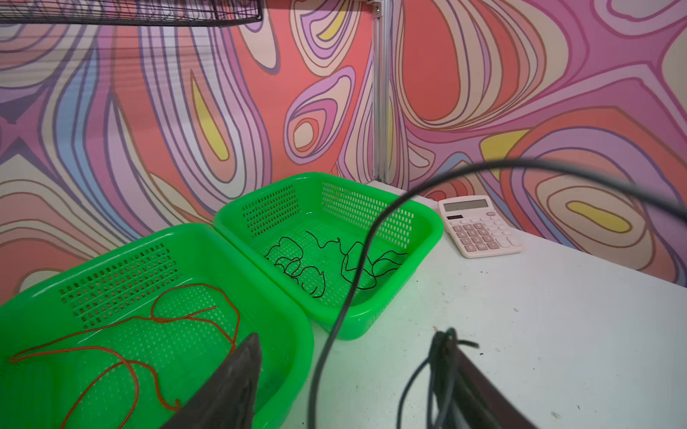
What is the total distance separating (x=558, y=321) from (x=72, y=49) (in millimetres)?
747

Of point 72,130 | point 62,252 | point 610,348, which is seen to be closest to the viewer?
point 610,348

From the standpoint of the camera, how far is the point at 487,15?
1.527 ft

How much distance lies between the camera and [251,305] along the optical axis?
1.084 ft

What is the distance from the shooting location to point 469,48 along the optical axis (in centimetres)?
50.7

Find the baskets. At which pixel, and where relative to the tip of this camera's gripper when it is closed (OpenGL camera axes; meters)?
[301,326], offset (-0.045, -0.061, -0.153)

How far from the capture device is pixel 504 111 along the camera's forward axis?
503 mm

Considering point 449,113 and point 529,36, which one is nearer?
point 529,36

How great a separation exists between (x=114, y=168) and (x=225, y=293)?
0.254 m

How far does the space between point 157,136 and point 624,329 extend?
744 mm

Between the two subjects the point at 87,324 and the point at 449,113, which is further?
the point at 449,113

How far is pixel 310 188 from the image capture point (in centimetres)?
58.3

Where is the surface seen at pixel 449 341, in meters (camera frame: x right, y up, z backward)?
(0.036, -0.042, -0.083)

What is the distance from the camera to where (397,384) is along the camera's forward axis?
11.25 inches

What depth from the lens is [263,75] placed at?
48.9 centimetres

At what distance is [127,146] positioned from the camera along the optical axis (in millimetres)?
381

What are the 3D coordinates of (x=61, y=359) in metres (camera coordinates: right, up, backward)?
(-0.386, -0.189, -0.326)

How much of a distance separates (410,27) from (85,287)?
0.785m
